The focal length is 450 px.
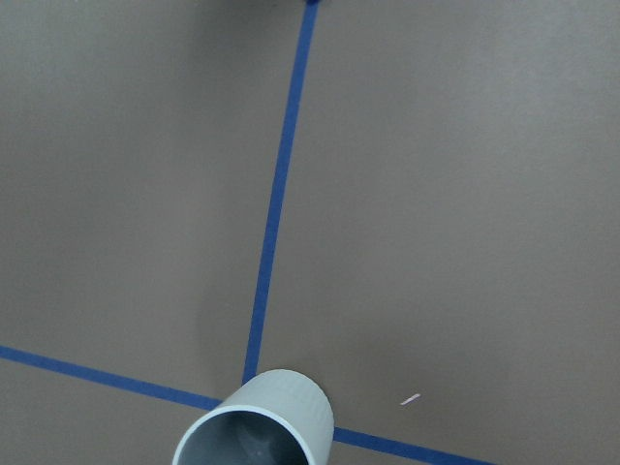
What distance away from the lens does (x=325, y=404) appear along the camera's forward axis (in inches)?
12.57

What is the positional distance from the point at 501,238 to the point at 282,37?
8.88 inches

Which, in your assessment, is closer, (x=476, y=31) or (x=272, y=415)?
(x=272, y=415)

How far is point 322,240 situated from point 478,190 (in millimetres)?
118

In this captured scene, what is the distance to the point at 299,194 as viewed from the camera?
1.125 feet

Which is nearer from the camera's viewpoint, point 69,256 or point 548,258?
point 548,258

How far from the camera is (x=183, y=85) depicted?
364 mm

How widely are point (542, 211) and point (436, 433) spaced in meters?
0.17

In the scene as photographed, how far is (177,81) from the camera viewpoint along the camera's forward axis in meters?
0.36

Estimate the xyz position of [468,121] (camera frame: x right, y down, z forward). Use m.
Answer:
(0.114, -0.080, 0.325)

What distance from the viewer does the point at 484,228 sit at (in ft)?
1.05

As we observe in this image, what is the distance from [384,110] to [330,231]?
0.323 ft

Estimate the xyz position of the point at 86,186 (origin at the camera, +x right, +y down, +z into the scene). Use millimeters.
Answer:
(-187, -37, 373)

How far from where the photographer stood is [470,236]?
320mm

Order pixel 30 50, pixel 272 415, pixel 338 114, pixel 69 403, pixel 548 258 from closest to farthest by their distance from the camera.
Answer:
pixel 272 415 → pixel 548 258 → pixel 338 114 → pixel 69 403 → pixel 30 50

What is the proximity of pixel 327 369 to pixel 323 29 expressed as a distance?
25.9cm

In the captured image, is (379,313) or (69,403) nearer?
(379,313)

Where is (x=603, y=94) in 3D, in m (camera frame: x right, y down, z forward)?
(0.204, -0.095, 0.312)

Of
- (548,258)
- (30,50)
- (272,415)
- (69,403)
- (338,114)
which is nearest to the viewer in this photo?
(272,415)

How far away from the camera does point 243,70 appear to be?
1.167 ft

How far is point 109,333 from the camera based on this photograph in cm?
36.2

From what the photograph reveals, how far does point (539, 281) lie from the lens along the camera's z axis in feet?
1.02

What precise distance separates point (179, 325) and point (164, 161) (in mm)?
133
